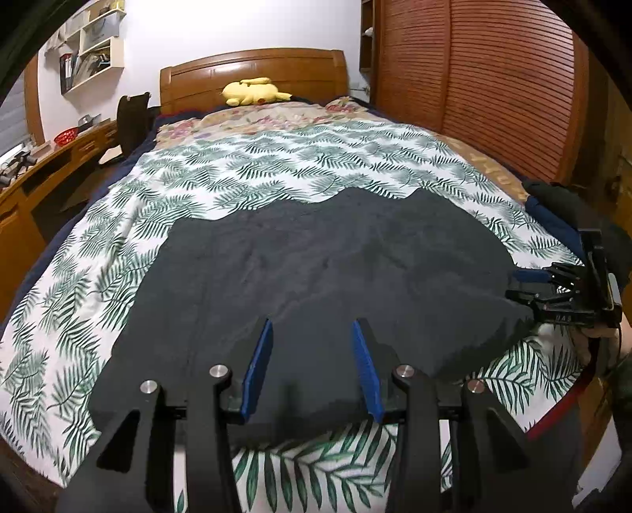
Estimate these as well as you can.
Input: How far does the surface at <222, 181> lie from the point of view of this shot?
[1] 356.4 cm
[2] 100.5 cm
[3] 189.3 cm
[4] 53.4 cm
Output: [4]
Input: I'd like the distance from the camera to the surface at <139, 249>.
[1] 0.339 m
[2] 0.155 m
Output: [1]
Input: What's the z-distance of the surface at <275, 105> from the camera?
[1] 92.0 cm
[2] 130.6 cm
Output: [2]
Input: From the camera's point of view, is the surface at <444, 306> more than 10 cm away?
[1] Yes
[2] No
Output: [1]
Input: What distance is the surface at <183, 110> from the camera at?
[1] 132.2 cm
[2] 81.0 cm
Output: [1]
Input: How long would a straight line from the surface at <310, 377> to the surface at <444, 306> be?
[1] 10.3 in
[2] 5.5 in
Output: [2]
